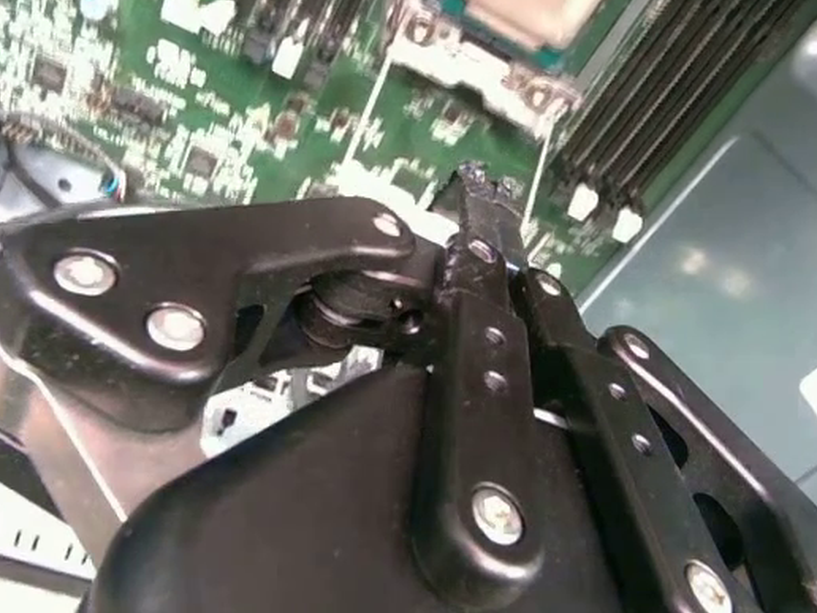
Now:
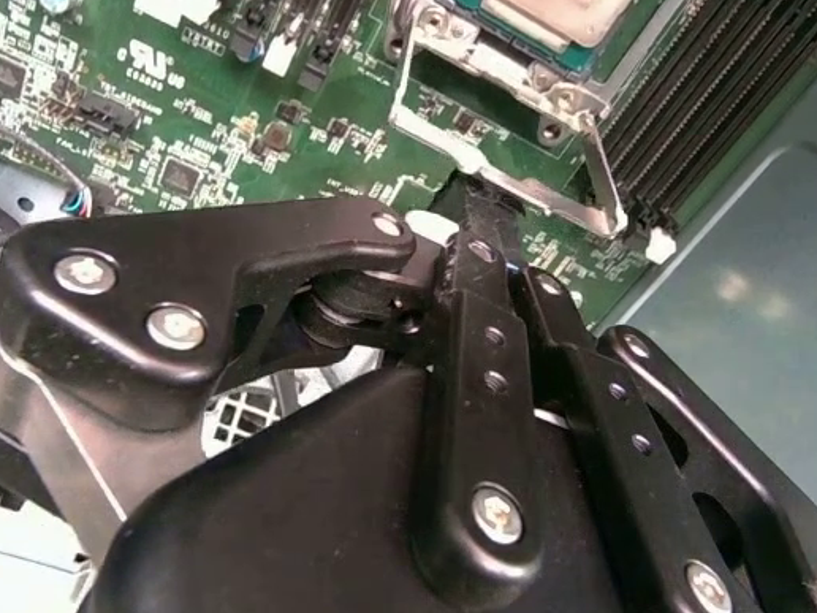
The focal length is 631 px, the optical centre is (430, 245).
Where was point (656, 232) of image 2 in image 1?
[624, 211]
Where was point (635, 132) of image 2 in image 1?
[605, 122]
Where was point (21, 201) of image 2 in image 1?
[61, 183]
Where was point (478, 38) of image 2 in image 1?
[463, 40]
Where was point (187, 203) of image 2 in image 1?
[208, 185]
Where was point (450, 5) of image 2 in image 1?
[437, 11]
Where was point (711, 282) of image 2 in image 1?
[675, 258]
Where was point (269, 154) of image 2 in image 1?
[280, 141]
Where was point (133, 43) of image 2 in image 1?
[161, 43]
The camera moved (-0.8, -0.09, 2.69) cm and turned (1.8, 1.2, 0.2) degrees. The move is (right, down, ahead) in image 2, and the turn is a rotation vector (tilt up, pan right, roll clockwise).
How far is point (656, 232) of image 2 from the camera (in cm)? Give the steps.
Same point in image 1: (624, 211)
Lens distortion: small
With the camera's turn undone = (624, 211) rotated by (-1.8, -1.2, -0.2) degrees = (609, 230)
Disparity in x = 609 − 656 = -47 px
Pixels from centre = 609 − 430 = 179 px
Depth = (focal length × move right − pixels from centre × move ahead) / disparity = (631 × (-0.8) − 179 × 2.69) / (-47) = (-504.8 − 481.51) / (-47) = -986.31 / (-47) = 21.0 cm
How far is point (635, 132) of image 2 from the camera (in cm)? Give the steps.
Same point in image 1: (605, 122)
Lens distortion: small
With the camera's turn undone = (605, 122) rotated by (-1.8, -1.2, -0.2) degrees = (590, 143)
Disparity in x = 590 − 635 = -45 px
Pixels from centre = 590 − 430 = 160 px
Depth = (focal length × move right − pixels from centre × move ahead) / disparity = (631 × (-0.8) − 160 × 2.69) / (-45) = (-504.8 − 430.4) / (-45) = -935.2 / (-45) = 20.8 cm
